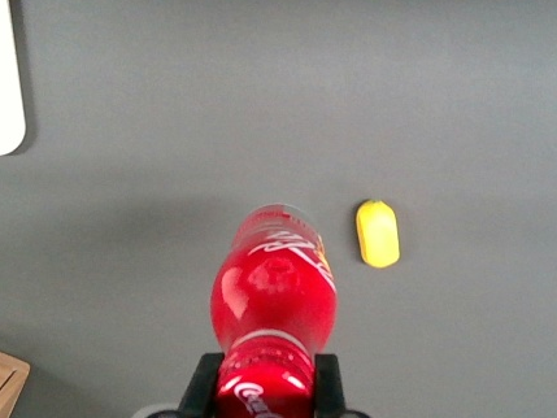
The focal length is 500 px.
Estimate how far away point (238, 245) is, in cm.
20.9
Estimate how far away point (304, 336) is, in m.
0.167
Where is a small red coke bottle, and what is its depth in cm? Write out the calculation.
Pixel: (275, 295)
Edge pixels: (214, 329), (331, 329)
Apparent size = 331 - 214 = 117 px
Real size ≈ 4.3 cm
Depth = focal length × real size / apparent size = 500 × 4.3 / 117 = 18.4 cm
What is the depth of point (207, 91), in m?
0.550
